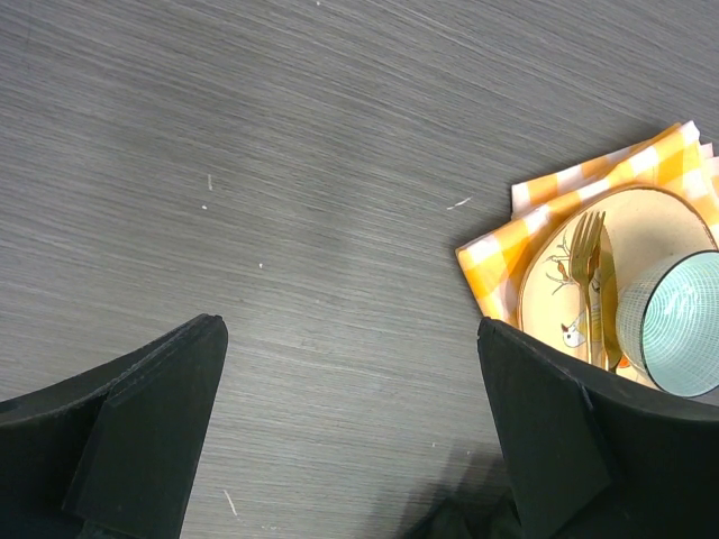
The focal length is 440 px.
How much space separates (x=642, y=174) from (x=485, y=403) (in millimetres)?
226

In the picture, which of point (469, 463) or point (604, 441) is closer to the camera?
point (604, 441)

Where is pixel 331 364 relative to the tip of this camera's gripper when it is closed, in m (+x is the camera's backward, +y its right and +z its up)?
(-0.193, -0.019, -0.053)

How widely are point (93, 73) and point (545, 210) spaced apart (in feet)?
1.078

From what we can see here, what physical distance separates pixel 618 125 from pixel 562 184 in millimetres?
81

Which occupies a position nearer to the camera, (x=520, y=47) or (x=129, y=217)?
(x=129, y=217)

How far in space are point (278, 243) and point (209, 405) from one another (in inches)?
7.72

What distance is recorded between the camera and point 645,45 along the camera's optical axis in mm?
366

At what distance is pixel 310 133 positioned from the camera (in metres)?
0.314

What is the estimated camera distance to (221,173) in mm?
304

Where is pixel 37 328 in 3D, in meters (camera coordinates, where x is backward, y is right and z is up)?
(-0.291, -0.216, -0.038)

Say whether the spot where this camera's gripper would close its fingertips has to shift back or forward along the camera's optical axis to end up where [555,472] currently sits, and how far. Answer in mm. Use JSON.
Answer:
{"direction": "back", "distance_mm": 57}

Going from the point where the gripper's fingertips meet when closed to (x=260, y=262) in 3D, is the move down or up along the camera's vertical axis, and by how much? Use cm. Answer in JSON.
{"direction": "up", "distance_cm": 2.5}

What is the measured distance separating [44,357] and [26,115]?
0.158 m

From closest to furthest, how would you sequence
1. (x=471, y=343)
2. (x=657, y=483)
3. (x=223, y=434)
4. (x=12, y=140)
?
(x=657, y=483)
(x=12, y=140)
(x=223, y=434)
(x=471, y=343)

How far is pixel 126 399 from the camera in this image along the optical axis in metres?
0.085

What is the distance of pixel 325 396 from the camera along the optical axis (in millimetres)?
345

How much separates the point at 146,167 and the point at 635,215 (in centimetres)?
36.8

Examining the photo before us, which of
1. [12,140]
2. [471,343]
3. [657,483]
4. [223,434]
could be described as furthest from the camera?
[471,343]

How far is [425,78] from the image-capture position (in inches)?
12.87

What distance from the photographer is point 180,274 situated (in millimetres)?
307

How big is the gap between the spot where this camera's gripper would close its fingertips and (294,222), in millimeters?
185

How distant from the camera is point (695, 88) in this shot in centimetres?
38.3

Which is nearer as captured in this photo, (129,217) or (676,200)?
(129,217)

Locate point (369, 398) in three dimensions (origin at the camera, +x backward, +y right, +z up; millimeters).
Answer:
(-354, 7, -101)

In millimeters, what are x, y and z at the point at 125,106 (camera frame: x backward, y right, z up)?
(-285, -153, 108)

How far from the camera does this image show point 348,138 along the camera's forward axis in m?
0.321
